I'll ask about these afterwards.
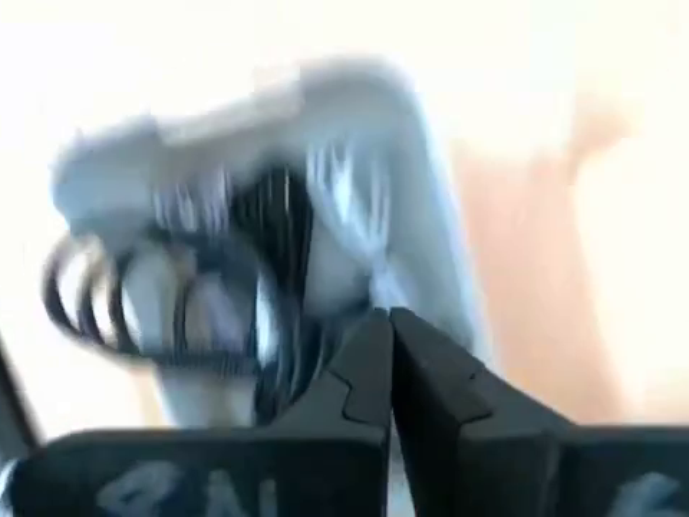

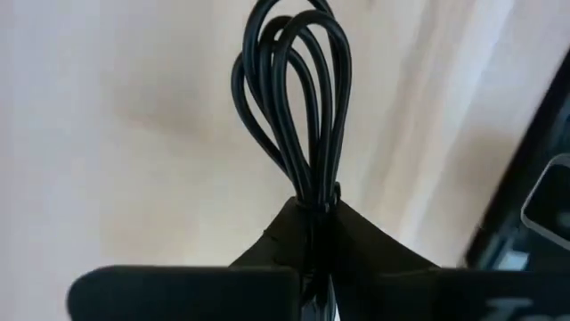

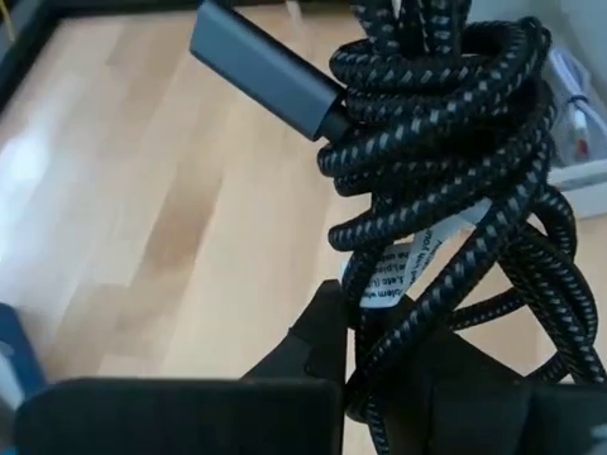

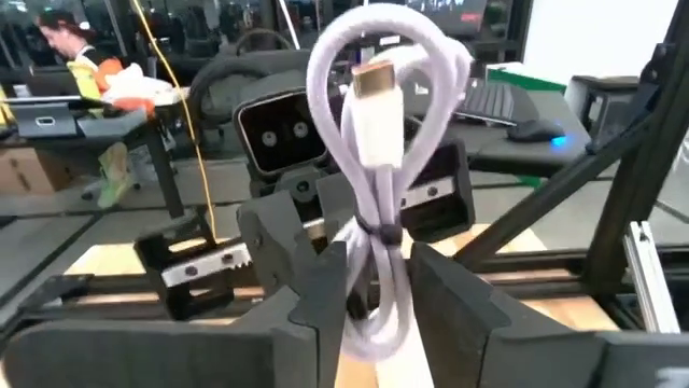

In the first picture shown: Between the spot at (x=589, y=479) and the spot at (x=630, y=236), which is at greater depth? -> The spot at (x=630, y=236).
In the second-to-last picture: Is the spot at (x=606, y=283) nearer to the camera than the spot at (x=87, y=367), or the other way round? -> The spot at (x=606, y=283).
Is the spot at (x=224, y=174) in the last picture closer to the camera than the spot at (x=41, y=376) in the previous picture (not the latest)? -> No.
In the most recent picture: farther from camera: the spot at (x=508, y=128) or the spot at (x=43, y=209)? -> The spot at (x=43, y=209).
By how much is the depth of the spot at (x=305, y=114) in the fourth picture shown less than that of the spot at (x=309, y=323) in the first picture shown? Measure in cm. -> 3.2 centimetres.
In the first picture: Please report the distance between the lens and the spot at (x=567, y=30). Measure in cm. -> 21.0 centimetres.
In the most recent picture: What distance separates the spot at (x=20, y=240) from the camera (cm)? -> 217.8 centimetres.
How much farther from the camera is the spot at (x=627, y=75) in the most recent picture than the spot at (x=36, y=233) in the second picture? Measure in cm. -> 266.5 centimetres.
